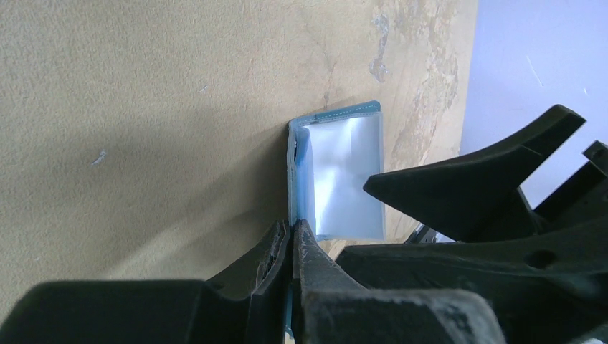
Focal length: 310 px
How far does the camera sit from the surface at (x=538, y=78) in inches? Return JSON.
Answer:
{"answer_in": 20}
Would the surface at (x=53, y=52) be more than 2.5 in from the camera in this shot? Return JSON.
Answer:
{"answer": true}
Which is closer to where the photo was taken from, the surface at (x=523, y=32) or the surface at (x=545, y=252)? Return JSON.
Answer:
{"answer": "surface at (x=545, y=252)"}
